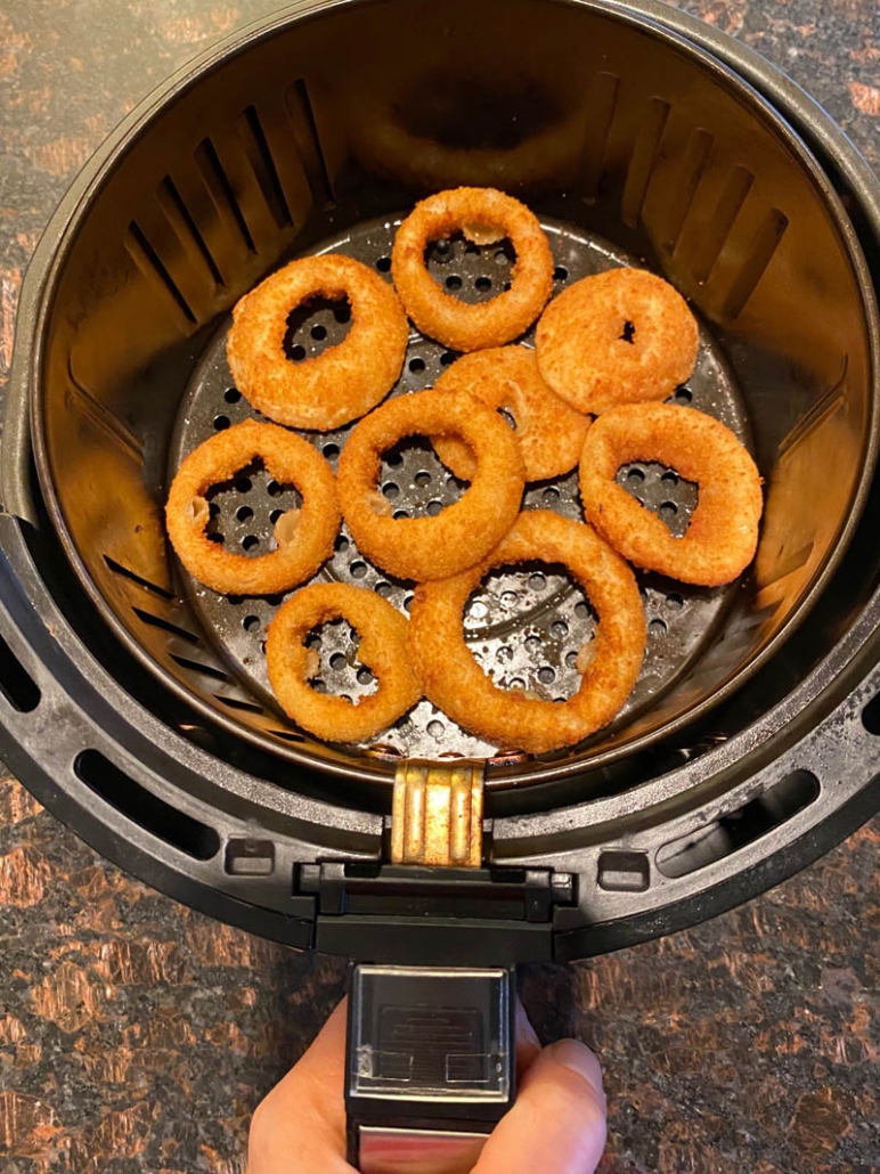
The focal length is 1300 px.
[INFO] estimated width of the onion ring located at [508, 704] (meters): 0.076
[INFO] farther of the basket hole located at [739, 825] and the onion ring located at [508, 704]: onion ring
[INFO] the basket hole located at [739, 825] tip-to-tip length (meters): 0.049
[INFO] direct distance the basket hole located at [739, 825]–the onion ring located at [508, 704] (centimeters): 9.1
